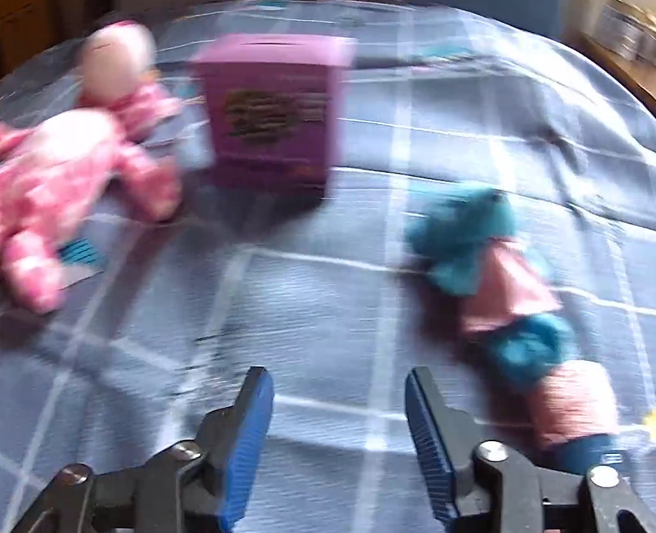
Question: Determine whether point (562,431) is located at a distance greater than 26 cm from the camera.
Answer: no

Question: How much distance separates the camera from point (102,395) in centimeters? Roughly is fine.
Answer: Depth: 19 cm.

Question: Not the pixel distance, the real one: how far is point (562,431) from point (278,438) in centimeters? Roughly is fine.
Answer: That's roughly 15 cm.

